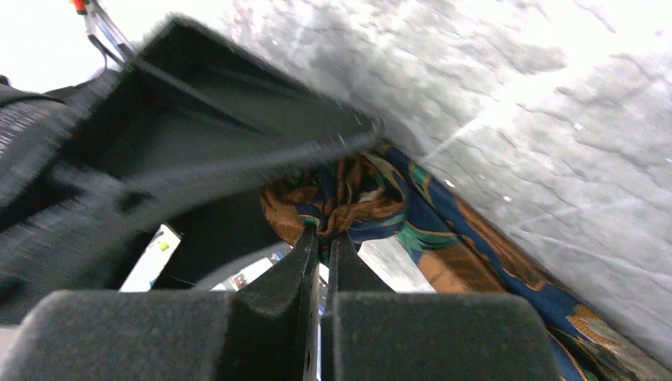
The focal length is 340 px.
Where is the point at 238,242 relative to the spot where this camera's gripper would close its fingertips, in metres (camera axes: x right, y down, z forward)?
(-0.043, 0.007, 0.013)

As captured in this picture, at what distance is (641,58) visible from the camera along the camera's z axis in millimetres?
66

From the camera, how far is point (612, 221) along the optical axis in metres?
0.09

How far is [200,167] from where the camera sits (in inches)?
4.16

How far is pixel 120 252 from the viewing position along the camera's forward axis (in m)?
0.13

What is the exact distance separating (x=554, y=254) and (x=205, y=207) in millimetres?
147

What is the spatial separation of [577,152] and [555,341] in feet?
0.22

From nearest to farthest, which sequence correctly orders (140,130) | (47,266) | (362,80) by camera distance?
(47,266) < (140,130) < (362,80)

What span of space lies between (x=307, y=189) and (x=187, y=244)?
0.07 metres

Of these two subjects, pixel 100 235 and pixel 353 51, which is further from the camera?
pixel 353 51

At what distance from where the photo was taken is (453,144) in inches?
4.50

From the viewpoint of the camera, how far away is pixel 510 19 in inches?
3.19

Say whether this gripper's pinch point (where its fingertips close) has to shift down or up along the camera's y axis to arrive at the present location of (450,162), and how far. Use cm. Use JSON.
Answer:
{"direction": "up", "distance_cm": 2.8}

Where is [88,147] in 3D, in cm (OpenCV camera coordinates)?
(-7.3, -1.2, 9.8)

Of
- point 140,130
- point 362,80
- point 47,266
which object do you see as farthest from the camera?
point 362,80

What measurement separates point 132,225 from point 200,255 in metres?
0.07

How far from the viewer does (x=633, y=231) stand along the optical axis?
84 mm

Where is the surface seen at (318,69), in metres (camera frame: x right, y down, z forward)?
(-0.010, -0.053, 0.153)

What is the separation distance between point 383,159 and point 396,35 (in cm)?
4.9

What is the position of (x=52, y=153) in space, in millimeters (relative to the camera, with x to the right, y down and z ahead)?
(-76, -9, 89)

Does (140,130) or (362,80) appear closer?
(140,130)

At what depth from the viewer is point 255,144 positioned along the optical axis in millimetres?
113

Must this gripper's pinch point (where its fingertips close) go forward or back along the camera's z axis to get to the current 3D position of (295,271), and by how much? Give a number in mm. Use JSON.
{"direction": "back", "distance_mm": 58}

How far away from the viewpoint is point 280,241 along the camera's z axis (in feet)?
0.54

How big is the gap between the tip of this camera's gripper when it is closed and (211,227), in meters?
0.06

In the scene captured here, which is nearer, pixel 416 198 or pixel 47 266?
pixel 47 266
